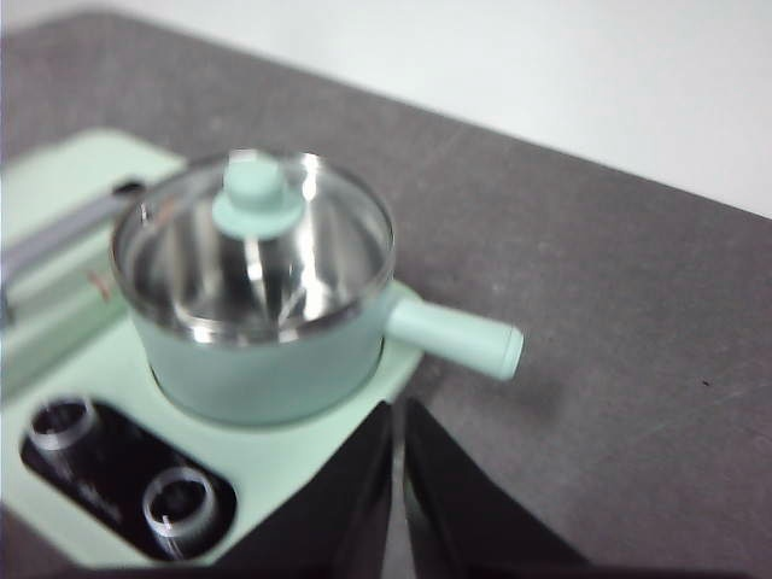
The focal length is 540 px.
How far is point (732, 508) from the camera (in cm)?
37.4
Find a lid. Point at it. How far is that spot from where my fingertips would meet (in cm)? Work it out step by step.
Where the fingertips would meet: at (399, 418), depth: about 12.3 cm
Lid: at (258, 246), depth: about 31.4 cm
Forward = object depth - fingertip depth = 31.4 - 12.3 = 19.1 cm
Right of the fingertips: about -8.0 cm
Down from the fingertips: about -5.3 cm
Straight-line distance = sqrt(forward^2 + right^2 + down^2) = sqrt(19.1^2 + (-8.0)^2 + (-5.3)^2) = 21.4 cm
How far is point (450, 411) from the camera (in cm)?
40.9
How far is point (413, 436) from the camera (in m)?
0.101
